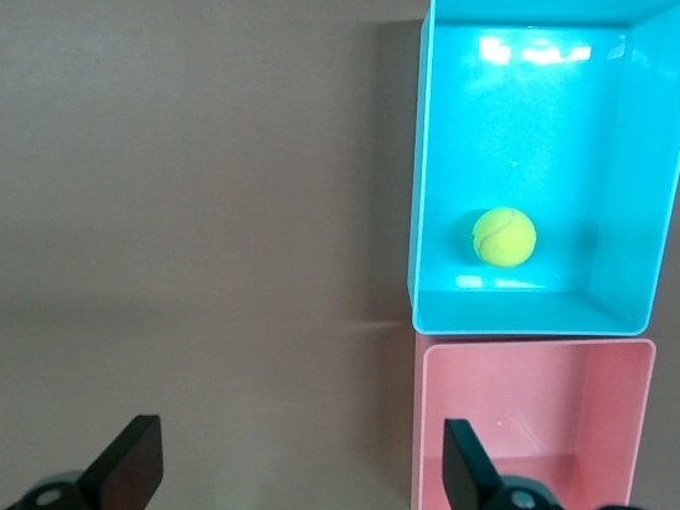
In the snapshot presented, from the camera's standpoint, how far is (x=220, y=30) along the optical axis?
1.607ft

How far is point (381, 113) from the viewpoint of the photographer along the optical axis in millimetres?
515

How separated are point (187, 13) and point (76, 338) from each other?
0.39 metres

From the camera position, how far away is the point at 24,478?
0.62 meters

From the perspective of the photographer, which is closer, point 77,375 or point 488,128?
point 488,128

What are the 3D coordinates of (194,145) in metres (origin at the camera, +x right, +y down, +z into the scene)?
(-0.158, -0.118, 0.518)

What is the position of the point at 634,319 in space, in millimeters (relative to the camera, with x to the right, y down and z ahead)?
(296, 65, 479)

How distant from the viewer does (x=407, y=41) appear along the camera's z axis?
497 millimetres

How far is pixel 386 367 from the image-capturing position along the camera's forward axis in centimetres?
59.2

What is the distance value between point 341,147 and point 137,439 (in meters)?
0.43

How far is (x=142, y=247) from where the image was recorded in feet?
1.79

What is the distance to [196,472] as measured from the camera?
62.4 centimetres

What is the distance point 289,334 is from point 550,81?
406mm

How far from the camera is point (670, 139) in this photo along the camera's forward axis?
43.8cm

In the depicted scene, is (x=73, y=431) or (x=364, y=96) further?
(x=73, y=431)

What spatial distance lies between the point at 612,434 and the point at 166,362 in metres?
0.54

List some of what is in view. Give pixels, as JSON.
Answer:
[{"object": "blue bin", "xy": [434, 142]}]
